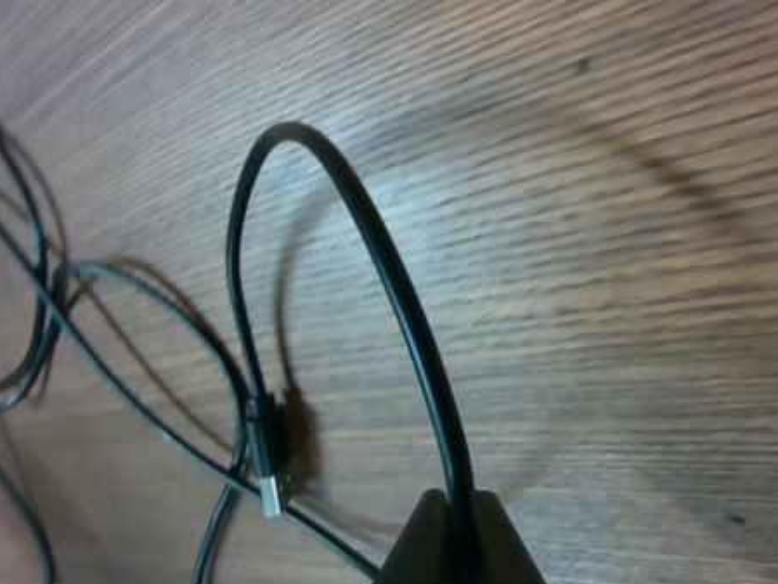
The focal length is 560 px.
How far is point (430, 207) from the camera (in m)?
0.129
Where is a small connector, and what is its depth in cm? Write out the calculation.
Position in the image: (269, 449)
Endpoints: (259, 398), (282, 513)
Apparent span = sqrt((282 - 259)**2 + (513 - 398)**2) = 117 px
True span ~ 3.6 cm
Depth = focal length * true span / apparent span = 560 * 3.6 / 117 = 17.2 cm
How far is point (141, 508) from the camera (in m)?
0.214
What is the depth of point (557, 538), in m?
0.131
